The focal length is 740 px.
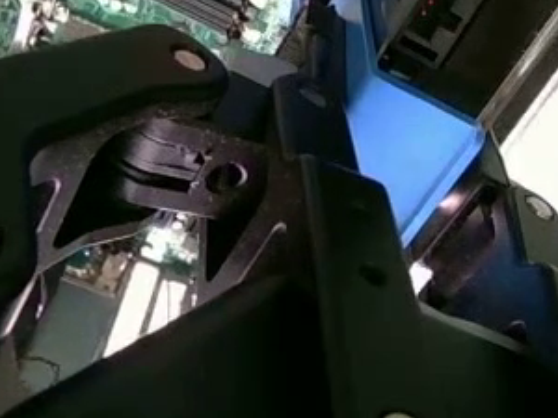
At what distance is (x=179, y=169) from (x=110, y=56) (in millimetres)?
18

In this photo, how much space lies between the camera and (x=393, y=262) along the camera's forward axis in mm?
86

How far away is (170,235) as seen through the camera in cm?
50.0

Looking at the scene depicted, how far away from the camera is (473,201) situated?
0.425 feet

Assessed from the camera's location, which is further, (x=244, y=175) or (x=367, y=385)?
(x=244, y=175)

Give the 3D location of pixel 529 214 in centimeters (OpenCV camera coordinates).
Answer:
(4.2, 0.1, 12.0)

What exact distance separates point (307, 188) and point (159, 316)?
0.403 meters

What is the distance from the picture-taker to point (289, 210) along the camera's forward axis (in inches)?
3.67

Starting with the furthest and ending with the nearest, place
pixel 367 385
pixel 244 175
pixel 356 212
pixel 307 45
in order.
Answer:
pixel 307 45, pixel 244 175, pixel 356 212, pixel 367 385

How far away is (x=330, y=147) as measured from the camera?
0.351 feet

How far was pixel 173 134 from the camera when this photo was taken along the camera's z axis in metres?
0.102

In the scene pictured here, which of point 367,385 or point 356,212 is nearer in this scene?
point 367,385

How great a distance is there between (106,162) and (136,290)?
399mm

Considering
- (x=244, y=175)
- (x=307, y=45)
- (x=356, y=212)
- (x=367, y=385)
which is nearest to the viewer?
(x=367, y=385)

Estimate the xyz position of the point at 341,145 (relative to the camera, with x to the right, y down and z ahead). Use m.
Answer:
(0.009, -0.009, 0.108)

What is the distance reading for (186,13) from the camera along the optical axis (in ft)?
1.325

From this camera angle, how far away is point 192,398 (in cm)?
7.0

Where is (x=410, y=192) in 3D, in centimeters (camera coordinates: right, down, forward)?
(2.4, -0.3, 13.4)

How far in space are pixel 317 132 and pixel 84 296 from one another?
1.254 feet

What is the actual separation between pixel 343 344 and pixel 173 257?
1.455 ft

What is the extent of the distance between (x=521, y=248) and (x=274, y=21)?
31.8cm

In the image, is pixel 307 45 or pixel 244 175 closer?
pixel 244 175

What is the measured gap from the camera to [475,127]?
0.129 m
